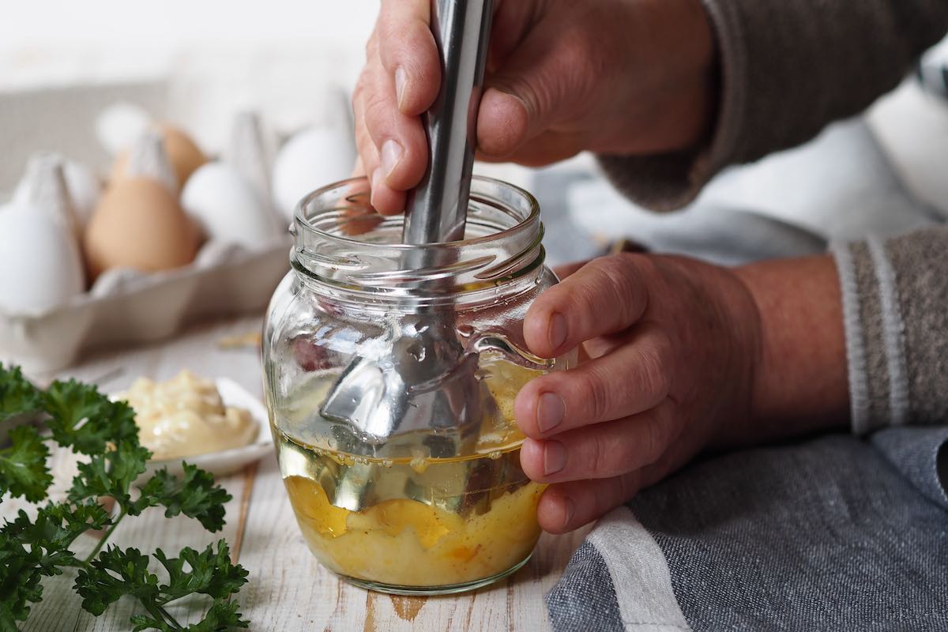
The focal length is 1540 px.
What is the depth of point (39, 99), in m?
0.945
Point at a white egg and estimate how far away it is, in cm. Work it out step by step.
Pixel: (227, 207)
Endpoints: (189, 177), (272, 241)
Size in pixels = sqrt((272 - 189)^2 + (241 - 177)^2) = 105 px
True size ≈ 4.8 cm
Distance = focal length * true size / size in pixels = 1540 * 4.8 / 105 = 70.4 cm
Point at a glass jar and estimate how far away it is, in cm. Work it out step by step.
Pixel: (385, 336)
Endpoints: (363, 180), (411, 592)
Size in pixels = sqrt((411 - 363)^2 + (592 - 180)^2) = 415 px
True size ≈ 12.0 cm
Distance = focal length * true size / size in pixels = 1540 * 12.0 / 415 = 44.5 cm
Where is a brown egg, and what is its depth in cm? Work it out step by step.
Pixel: (139, 229)
Endpoints: (85, 231), (195, 228)
Size in pixels = sqrt((195 - 85)^2 + (231 - 228)^2) = 110 px
True size ≈ 4.8 cm
Distance = focal length * true size / size in pixels = 1540 * 4.8 / 110 = 67.2 cm
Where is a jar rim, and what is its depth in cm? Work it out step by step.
Pixel: (419, 264)
Endpoints: (295, 245), (540, 242)
Size in pixels = sqrt((540 - 295)^2 + (245 - 242)^2) = 245 px
True size ≈ 7.1 cm
Distance = focal length * true size / size in pixels = 1540 * 7.1 / 245 = 44.6 cm
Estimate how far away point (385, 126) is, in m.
0.450
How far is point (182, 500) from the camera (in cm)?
47.8
